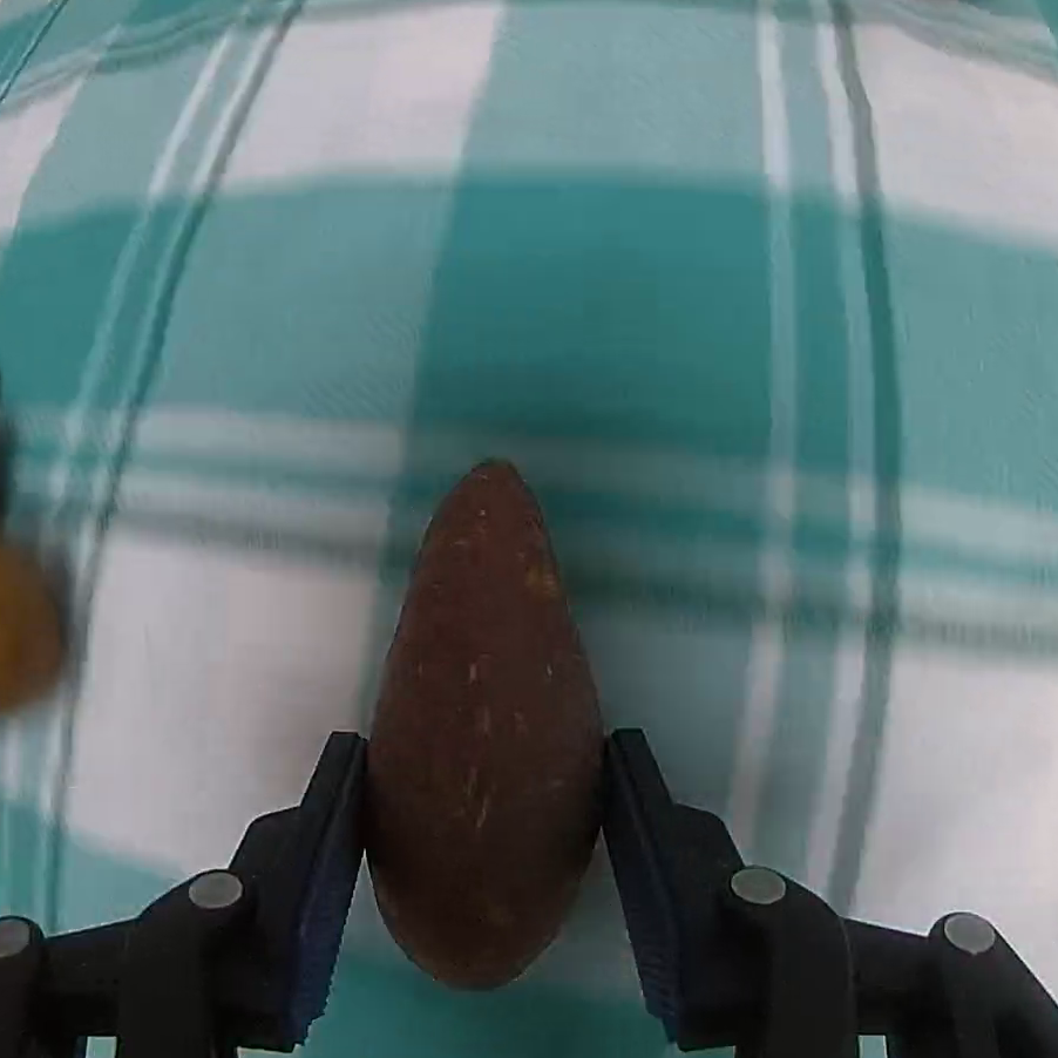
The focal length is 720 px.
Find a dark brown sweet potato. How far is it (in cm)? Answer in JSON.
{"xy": [486, 721], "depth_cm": 9.7}
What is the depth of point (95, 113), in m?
0.204
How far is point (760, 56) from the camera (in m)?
0.148
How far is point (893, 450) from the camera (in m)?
0.127
